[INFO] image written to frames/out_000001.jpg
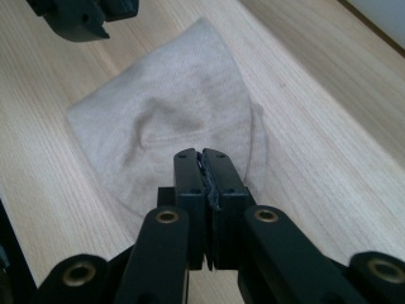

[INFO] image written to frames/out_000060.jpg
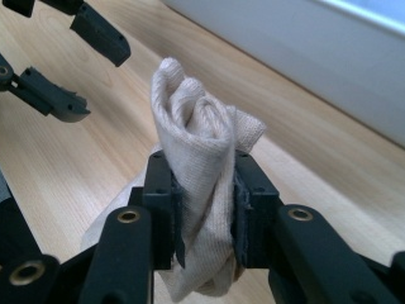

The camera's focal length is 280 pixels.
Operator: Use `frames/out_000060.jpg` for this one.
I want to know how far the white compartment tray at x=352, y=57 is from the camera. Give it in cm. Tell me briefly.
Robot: About 14.3 cm.
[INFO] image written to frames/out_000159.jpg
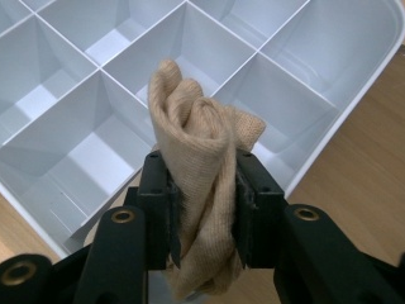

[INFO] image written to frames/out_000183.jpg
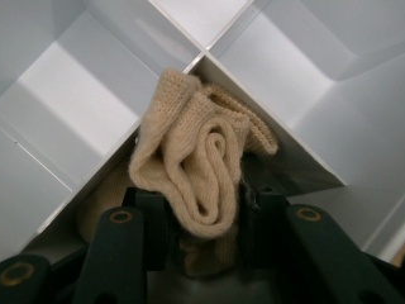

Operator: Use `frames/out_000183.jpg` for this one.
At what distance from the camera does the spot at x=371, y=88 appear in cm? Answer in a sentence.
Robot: I'd estimate 12.4 cm.
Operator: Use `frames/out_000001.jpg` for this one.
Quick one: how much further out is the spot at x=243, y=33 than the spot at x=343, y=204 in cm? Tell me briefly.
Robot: Roughly 2.9 cm.
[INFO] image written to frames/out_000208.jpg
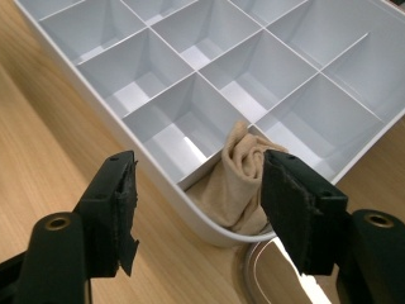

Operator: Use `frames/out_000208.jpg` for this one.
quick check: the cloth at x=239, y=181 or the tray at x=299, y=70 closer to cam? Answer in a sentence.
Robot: The cloth is nearer.
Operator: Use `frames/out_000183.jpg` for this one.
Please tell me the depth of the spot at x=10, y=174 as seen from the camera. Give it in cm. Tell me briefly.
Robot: Roughly 12.0 cm.
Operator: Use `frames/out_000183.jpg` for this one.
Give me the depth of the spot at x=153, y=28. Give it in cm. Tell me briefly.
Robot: Close to 8.9 cm.
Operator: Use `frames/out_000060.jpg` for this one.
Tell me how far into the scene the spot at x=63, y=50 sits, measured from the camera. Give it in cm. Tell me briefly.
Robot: About 27.7 cm from the camera.
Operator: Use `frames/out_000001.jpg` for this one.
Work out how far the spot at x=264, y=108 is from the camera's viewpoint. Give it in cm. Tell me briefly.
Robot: Somewhere near 15.0 cm.
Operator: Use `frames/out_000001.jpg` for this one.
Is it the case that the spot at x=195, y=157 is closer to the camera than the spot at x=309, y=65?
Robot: yes
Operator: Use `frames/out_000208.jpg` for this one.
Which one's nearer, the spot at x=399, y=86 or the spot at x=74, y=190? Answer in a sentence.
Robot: The spot at x=74, y=190 is closer.
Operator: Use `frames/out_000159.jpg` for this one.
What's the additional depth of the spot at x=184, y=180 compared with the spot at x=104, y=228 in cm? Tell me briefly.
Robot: Approximately 2.0 cm.
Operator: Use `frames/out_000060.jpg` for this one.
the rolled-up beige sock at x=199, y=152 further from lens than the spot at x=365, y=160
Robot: no
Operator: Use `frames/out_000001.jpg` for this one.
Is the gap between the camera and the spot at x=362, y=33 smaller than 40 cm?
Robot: yes
